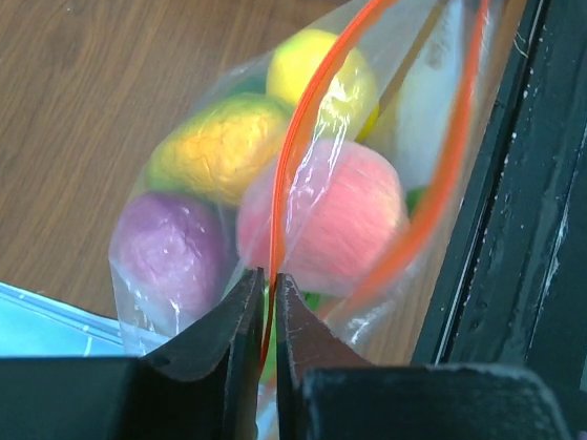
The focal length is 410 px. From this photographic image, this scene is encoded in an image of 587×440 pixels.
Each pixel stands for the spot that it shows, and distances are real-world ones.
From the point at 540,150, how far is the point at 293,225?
304 millimetres

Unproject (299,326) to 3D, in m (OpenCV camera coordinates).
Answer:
(0.001, 0.024, 0.094)

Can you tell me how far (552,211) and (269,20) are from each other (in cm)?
30.0

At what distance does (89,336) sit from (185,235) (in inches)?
7.17

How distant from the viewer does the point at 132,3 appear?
0.354 meters

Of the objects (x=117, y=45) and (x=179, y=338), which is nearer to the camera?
(x=179, y=338)

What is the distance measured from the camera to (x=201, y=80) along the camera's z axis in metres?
0.350

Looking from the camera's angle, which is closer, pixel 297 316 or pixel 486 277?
pixel 297 316

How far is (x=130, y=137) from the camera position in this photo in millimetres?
340

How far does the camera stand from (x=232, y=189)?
8.00 inches

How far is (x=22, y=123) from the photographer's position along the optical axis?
0.335 m

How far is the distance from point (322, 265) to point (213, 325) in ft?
0.247

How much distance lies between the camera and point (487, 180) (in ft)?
1.174

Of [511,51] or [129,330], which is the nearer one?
[129,330]

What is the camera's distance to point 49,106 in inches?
13.34

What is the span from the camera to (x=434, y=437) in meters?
0.030

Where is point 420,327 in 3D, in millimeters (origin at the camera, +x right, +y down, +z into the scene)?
(105, 88, 338)
